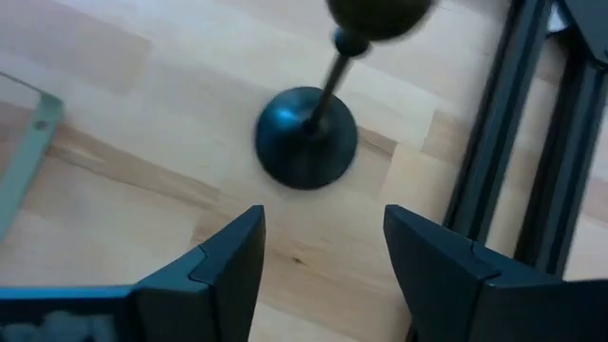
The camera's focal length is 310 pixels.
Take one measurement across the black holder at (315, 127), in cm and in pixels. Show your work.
Physical span ≈ 5.3 cm
Opposite edges: (269, 102), (349, 112)
Span in pixels = sqrt((349 - 269)^2 + (112 - 102)^2) = 81 px
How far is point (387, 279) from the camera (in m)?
0.20
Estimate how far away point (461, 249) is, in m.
0.07
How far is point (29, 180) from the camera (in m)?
0.19
